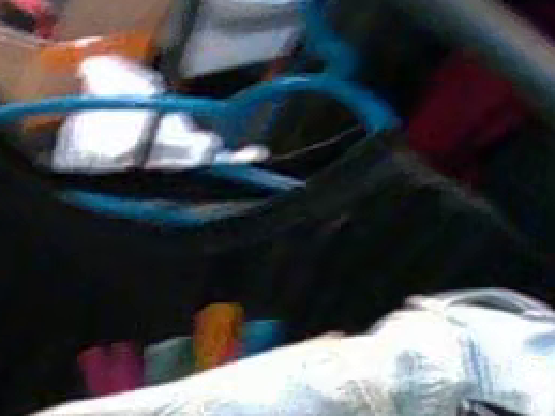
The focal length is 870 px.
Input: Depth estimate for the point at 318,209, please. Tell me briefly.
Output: Maybe 38.4 centimetres.
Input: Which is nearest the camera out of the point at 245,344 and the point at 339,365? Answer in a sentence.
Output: It looks like the point at 339,365 is nearer.
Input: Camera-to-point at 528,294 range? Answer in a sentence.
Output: I'd say 38.1 centimetres.
